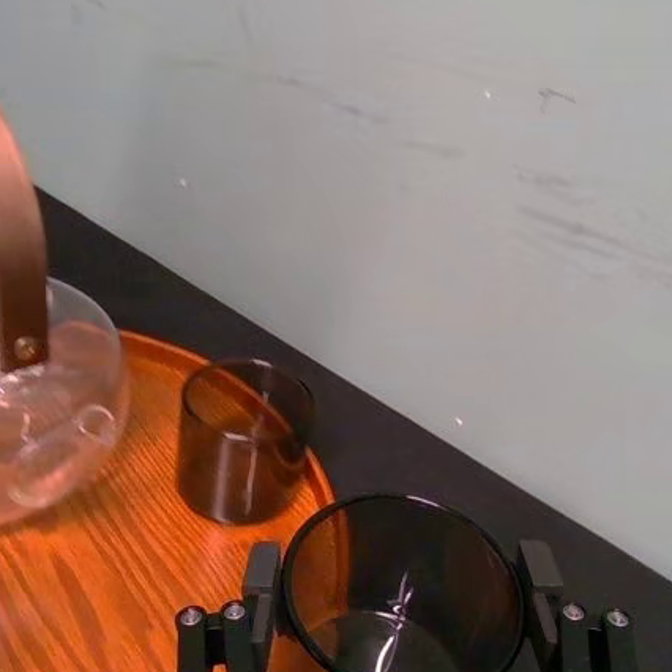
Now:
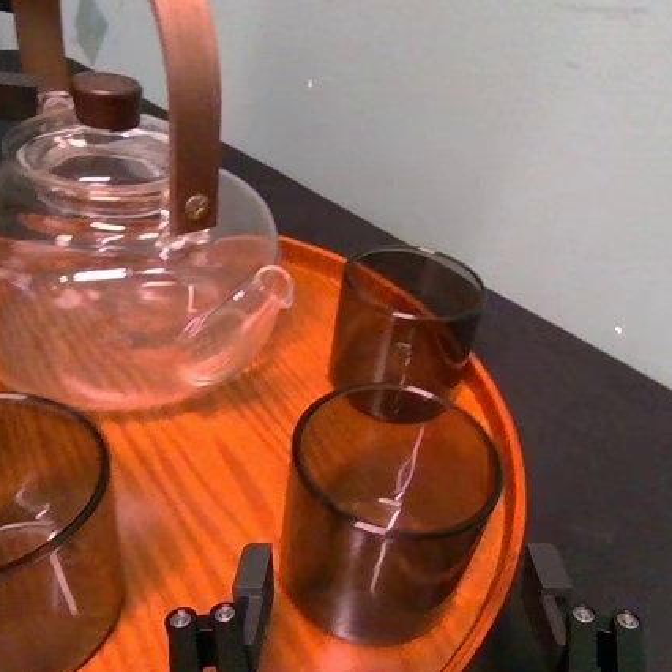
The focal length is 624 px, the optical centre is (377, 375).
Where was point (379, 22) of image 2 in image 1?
[241, 135]
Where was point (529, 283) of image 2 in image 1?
[381, 375]
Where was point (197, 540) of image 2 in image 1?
[23, 663]
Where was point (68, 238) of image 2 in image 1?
out of view
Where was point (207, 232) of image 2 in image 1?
[40, 365]
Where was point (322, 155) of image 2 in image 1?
[194, 247]
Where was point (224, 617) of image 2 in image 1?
on the gripper
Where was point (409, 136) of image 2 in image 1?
[271, 237]
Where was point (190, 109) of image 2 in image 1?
[13, 267]
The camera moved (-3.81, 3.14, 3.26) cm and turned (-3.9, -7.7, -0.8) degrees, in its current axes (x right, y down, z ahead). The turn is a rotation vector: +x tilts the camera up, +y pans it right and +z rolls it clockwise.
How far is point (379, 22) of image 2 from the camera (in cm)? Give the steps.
Same point in image 1: (241, 135)
Lens distortion: small
Without the rotation = (241, 135) rotated by (3.9, 7.7, 0.8) degrees = (328, 89)
Disparity in y = 89 − 22 = 67 px
Pixels from centre = 89 − 375 = -286 px
Depth = (focal length × move down − pixels from centre × move ahead) / disparity = (624 × 3.14 − (-286) × 3.26) / 67 = (1959.36 − (-932.36)) / 67 = 2891.72 / 67 = 43.2 cm
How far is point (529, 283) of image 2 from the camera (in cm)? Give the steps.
Same point in image 1: (381, 375)
Lens distortion: small
Without the rotation = (381, 375) rotated by (3.9, 7.7, 0.8) degrees = (466, 333)
Disparity in x = 466 − 529 = -63 px
Pixels from centre = 466 − 377 = 89 px
Depth = (focal length × move right − pixels from centre × move ahead) / disparity = (624 × (-3.81) − 89 × 3.26) / (-63) = (-2377.44 − 290.14) / (-63) = -2667.58 / (-63) = 42.3 cm
